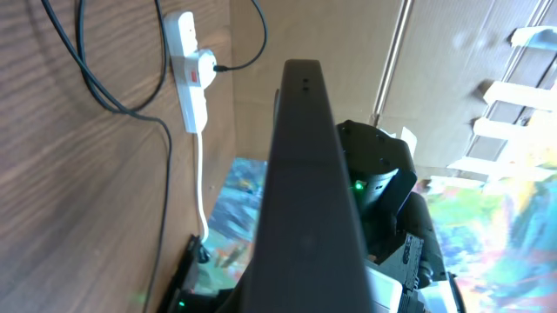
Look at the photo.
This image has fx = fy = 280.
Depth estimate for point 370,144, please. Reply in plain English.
The estimated depth of point 370,144 from the camera is 21.8 centimeters.

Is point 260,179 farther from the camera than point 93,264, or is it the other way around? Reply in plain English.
Comparing point 93,264 and point 260,179, the more distant object is point 260,179.

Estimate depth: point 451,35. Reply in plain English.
The scene depth at point 451,35 is 71.1 centimeters.

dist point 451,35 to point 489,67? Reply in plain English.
The distance separating point 451,35 and point 489,67 is roughly 14.8 centimeters.

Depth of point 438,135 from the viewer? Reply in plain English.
Seen from the camera, point 438,135 lies at a depth of 86.9 centimeters.

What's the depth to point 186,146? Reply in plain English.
The photo places point 186,146 at a depth of 53.8 centimeters.

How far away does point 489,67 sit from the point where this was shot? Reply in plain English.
In this image, the depth of point 489,67 is roughly 74.7 centimeters.

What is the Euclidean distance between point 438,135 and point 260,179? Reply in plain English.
Going straight from point 438,135 to point 260,179 covers 61.1 centimeters.

